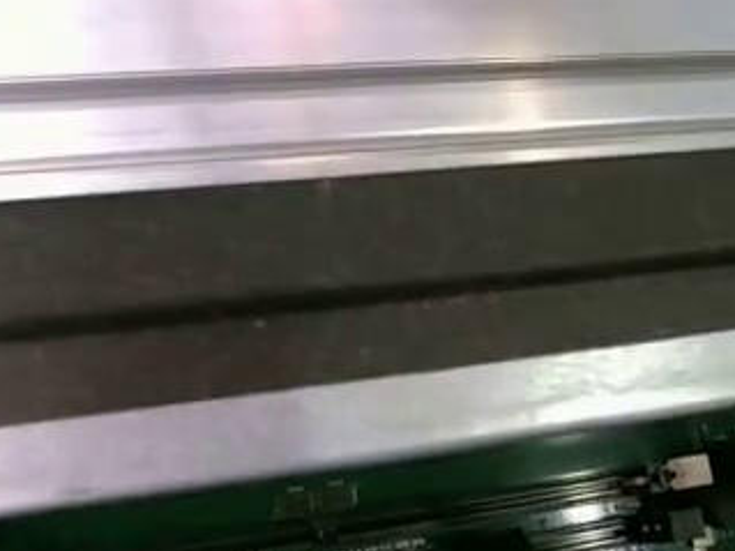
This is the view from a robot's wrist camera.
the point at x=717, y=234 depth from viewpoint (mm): 63
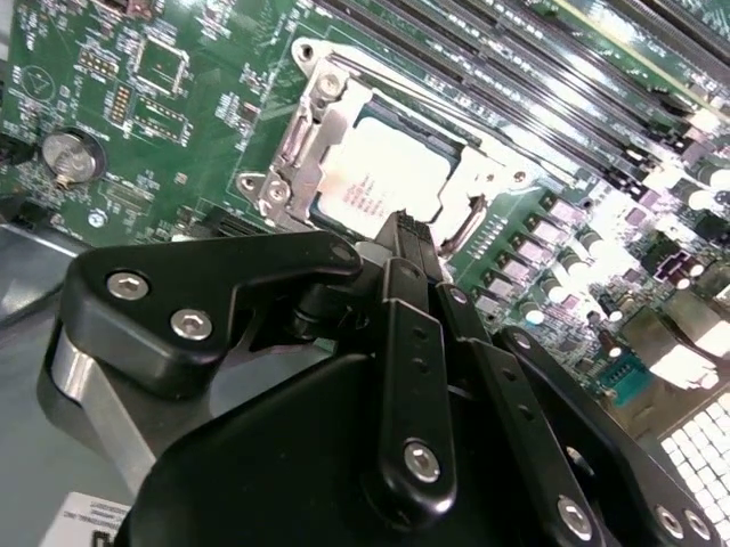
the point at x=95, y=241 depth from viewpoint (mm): 200
